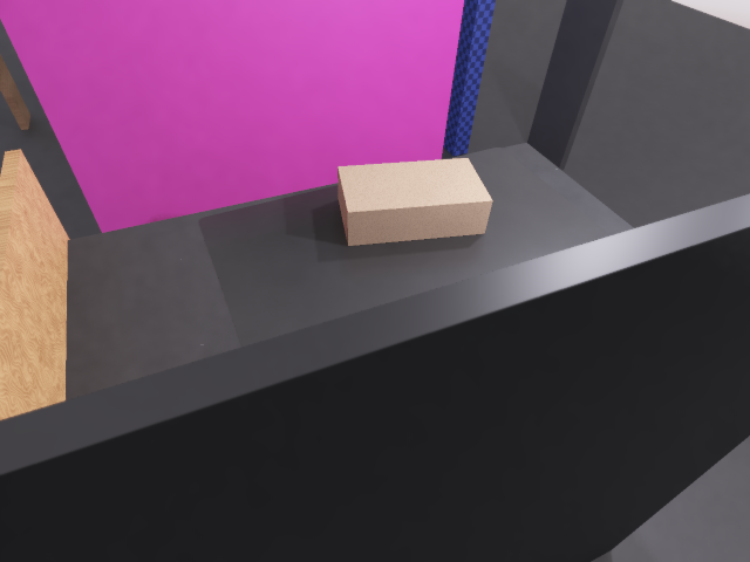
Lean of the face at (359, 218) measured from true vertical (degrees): 0
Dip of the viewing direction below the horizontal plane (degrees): 45
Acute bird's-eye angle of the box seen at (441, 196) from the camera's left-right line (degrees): 10
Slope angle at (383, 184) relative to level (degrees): 0
